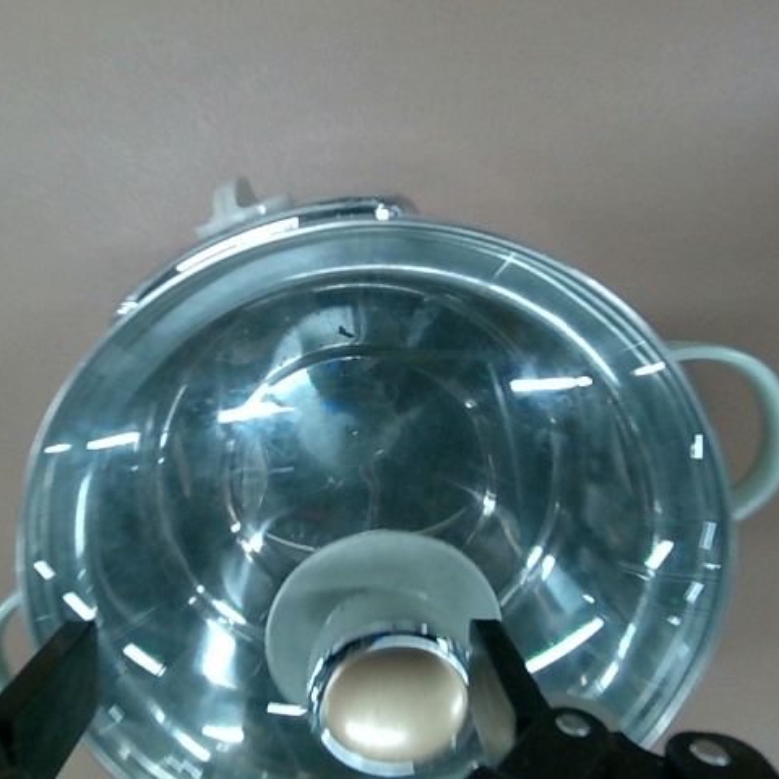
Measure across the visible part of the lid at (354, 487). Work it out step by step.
Actual size: about 23.2 cm
Endpoints: (22, 526), (714, 446)
Size in pixels = sqrt((714 - 22)^2 + (526 - 446)^2) = 697 px
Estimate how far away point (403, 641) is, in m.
0.152
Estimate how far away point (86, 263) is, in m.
0.320
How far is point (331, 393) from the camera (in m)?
0.279
